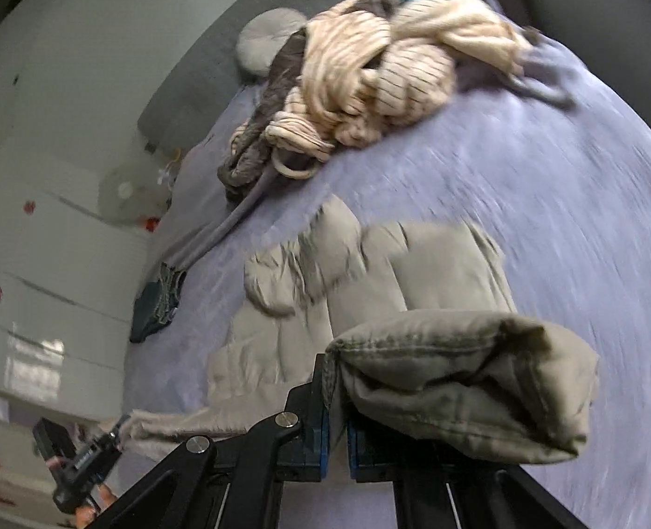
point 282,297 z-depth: 0.438 meters
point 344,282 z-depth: 0.373 meters
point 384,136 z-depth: 0.521 meters
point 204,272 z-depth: 0.769 meters
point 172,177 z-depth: 1.704 meters
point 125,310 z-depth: 1.699 meters
